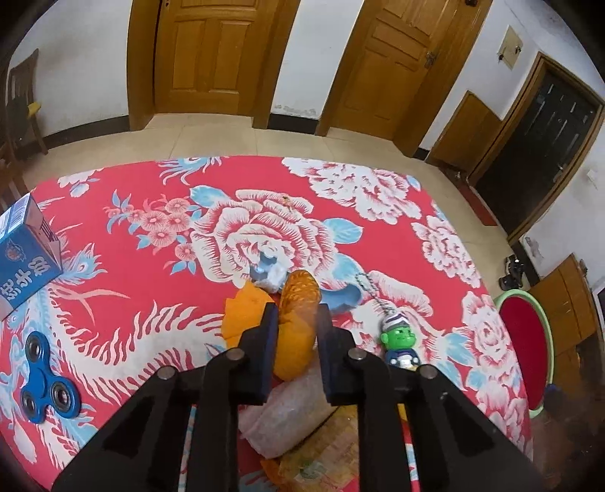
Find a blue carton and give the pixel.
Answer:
[22,254]

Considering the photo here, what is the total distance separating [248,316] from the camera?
131 mm

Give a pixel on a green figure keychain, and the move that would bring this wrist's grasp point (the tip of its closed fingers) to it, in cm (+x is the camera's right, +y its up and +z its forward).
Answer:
(396, 341), offset (6.6, -2.7, 0.9)

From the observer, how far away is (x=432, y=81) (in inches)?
52.15

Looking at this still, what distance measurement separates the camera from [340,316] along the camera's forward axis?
161 millimetres

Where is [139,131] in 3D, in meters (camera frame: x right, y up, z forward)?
(-1.091, 0.809, 1.150)

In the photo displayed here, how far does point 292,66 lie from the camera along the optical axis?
1095 mm

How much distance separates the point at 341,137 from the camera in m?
1.65

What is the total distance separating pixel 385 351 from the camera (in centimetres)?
15.1

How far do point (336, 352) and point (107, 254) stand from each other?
0.18 metres

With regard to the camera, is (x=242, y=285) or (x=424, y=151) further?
(x=424, y=151)

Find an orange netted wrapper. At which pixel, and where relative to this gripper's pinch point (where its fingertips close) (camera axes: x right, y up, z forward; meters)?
[298, 298], offset (0.000, 0.009, -0.006)

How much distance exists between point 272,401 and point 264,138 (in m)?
1.51

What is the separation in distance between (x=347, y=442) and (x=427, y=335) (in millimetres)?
116

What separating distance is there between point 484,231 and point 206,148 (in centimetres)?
217.5

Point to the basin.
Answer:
[526, 341]

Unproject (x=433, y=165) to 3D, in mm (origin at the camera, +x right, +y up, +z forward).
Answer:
(1352, 856, 1954)

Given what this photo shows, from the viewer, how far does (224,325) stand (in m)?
0.13

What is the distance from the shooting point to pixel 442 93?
51.03 inches

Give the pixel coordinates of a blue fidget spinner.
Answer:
(48, 382)

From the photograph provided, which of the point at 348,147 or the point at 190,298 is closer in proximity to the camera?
the point at 190,298

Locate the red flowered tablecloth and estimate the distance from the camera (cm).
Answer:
(152,197), 18.1 cm
